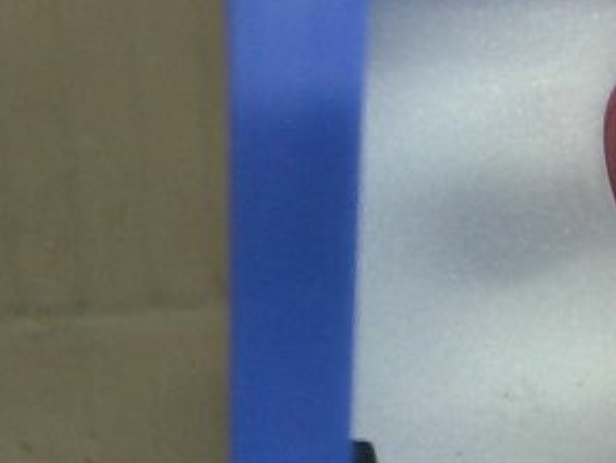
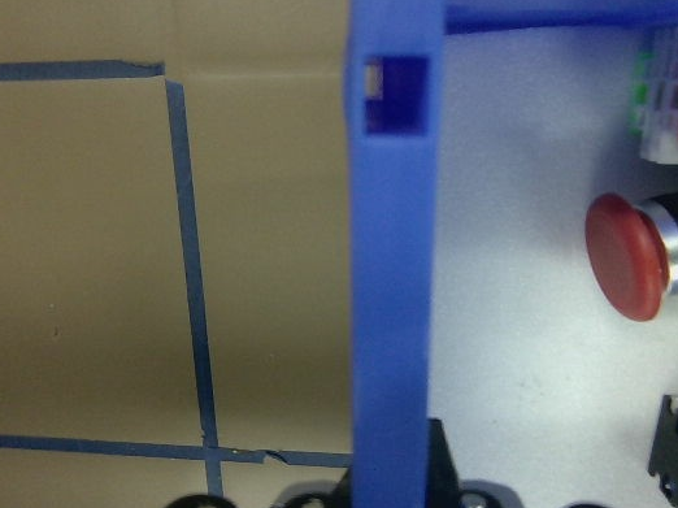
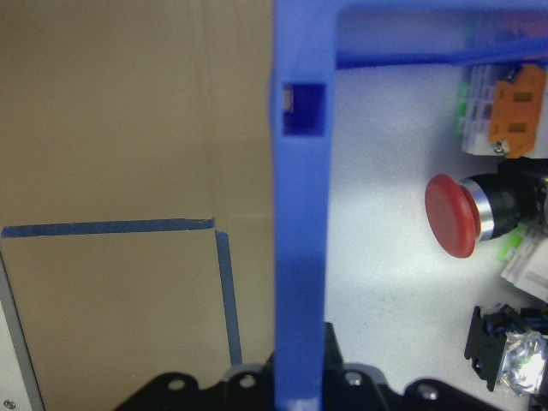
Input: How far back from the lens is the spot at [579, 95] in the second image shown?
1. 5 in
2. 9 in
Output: 2
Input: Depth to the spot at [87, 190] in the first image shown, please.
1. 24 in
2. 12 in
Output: 2
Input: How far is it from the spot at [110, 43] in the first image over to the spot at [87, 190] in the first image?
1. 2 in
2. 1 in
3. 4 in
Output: 1
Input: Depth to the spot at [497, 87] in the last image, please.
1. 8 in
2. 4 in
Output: 1
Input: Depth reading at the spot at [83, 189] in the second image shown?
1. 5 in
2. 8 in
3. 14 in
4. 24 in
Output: 3
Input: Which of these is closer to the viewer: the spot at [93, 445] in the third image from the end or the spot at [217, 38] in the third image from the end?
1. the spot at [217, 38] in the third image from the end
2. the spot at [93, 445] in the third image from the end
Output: 1
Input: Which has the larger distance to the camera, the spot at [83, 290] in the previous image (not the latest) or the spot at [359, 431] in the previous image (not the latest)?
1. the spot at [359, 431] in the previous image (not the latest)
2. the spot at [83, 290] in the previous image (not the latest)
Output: 2
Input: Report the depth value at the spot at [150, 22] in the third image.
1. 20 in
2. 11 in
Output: 2
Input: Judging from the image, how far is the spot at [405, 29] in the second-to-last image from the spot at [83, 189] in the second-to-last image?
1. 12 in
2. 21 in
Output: 1
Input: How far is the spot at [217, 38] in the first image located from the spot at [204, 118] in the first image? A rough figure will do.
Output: 1 in
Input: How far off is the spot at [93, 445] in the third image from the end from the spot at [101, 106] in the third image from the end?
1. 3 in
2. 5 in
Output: 2
